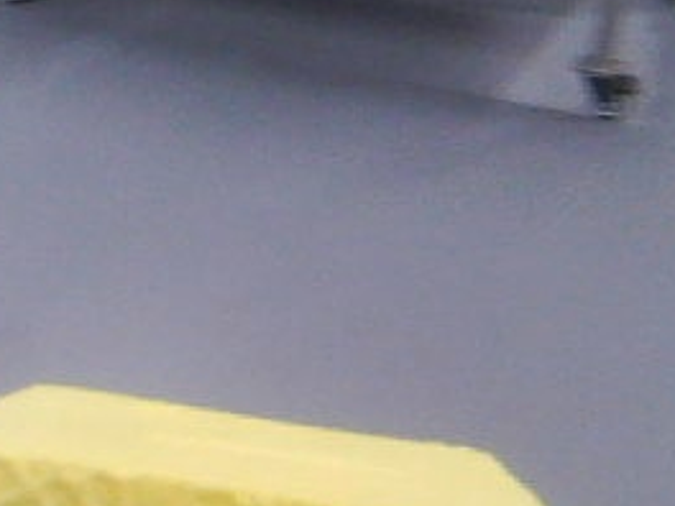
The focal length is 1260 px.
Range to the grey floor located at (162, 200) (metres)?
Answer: about 2.16 m
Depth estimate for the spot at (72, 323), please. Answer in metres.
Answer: about 1.85 m
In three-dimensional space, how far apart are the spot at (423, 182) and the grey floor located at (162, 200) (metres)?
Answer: about 0.45 m
